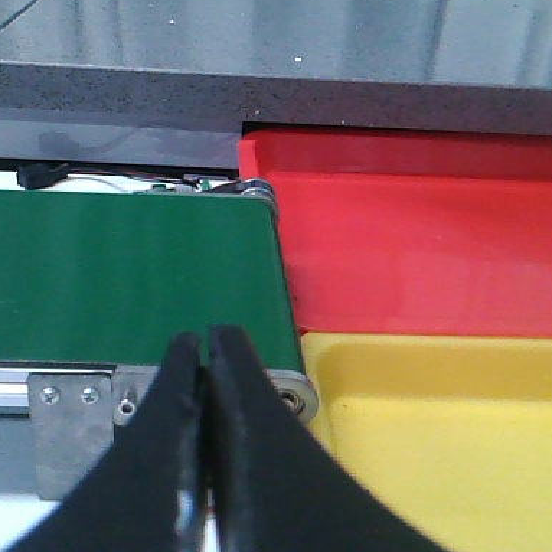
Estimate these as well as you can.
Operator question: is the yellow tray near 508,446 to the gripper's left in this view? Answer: No.
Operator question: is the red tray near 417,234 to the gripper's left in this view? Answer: No.
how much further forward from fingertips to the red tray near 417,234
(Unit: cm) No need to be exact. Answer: 37 cm.
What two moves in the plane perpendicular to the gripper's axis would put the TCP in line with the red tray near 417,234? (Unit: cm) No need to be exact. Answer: Right by 15 cm; down by 14 cm.
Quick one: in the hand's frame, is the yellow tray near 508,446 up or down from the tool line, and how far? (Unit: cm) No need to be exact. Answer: Down by 16 cm.
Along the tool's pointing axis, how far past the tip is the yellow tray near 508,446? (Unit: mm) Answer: 178 mm.
